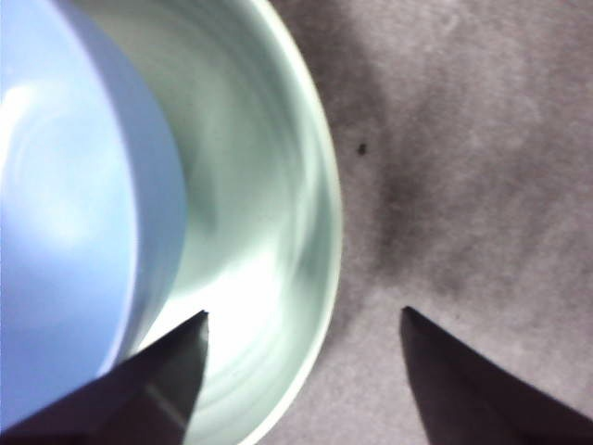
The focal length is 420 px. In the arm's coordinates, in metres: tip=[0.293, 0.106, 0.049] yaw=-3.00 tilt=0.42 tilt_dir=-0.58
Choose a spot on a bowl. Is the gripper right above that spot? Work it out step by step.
Bowl: at (94, 192)
Spot straight below the gripper: (308, 320)
Gap right in the image ≈ -0.084 m
Gap up in the image ≈ 0.036 m
Image right, in the arm's axes = (cos(yaw), sin(yaw)) = (cos(-3.00), sin(-3.00)) = (-0.990, -0.141)
Image up, in the arm's axes = (-sin(yaw), cos(yaw)) = (0.141, -0.990)
Move = gap right · image right + gap up · image up = -0.084 · (-0.990, -0.141) + 0.036 · (0.141, -0.990) = (0.088, -0.024) m
Target = tip + move = (0.293, 0.106) + (0.088, -0.024) = (0.381, 0.082) m
Length of the move = √(0.088² + (-0.024)²) = 0.091 m
Lined up (within 0.02 m)? 0.091 ≥ 0.02, so no
